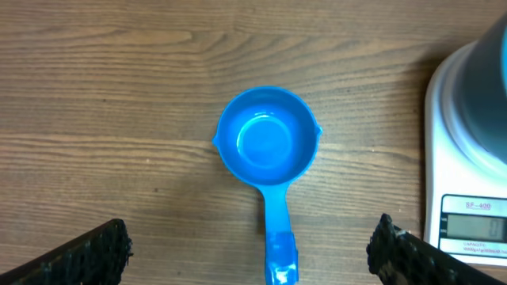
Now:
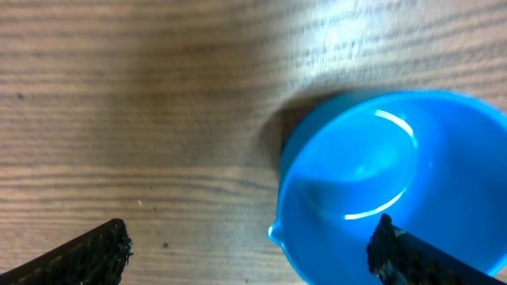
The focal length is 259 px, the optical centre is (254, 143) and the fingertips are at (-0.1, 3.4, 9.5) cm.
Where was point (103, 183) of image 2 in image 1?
[131, 147]
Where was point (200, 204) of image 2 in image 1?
[181, 163]
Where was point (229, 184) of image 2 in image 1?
[199, 151]
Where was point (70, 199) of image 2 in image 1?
[107, 157]
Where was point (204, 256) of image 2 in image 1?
[178, 199]
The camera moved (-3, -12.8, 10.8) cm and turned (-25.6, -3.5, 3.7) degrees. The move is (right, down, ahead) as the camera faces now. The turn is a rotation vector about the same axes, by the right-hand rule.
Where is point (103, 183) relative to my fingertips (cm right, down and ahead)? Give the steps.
Match in image 1: (131, 147)
Lens distortion: small
With the camera's turn undone = (131, 147) rotated by (25.6, 3.5, -3.7) degrees = (137, 34)
Disparity in y = 34 - 183 = -149 px
Pixels from centre = 34 - 143 = -109 px
Depth = (focal length * move down - pixels from centre * move ahead) / disparity = (259 * (-12.8) - (-109) * 10.8) / (-149) = (-3315.2 - (-1177.2)) / (-149) = -2138 / (-149) = 14.3 cm
Right of the camera = (x - centre x) * depth / focal length = (103 - 254) * 14.3 / 259 = -8.3 cm
Down from the camera = (y - centre y) * depth / focal length = (183 - 143) * 14.3 / 259 = 2.2 cm
Offset = (right, down, depth) - fingertips = (-8.3, 2.2, 14.3) - (-0.1, 3.4, 9.5) = (-8.2, -1.2, 4.8) cm
Between the fingers? no
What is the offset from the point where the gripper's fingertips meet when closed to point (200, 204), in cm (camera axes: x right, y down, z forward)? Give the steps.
Match in image 1: (181, 163)
Lens distortion: small
With the camera's turn undone = (181, 163) rotated by (25.6, 3.5, -3.7) degrees = (192, 48)
Disparity in y = 48 - 204 = -156 px
Pixels from centre = 48 - 143 = -95 px
Depth = (focal length * move down - pixels from centre * move ahead) / disparity = (259 * (-12.8) - (-95) * 10.8) / (-156) = (-3315.2 - (-1026)) / (-156) = -2289.2 / (-156) = 14.7 cm
Right of the camera = (x - centre x) * depth / focal length = (200 - 254) * 14.7 / 259 = -3.1 cm
Down from the camera = (y - centre y) * depth / focal length = (204 - 143) * 14.7 / 259 = 3.5 cm
Offset = (right, down, depth) - fingertips = (-3.1, 3.5, 14.7) - (-0.1, 3.4, 9.5) = (-3.0, 0.1, 5.2) cm
Between the fingers? no
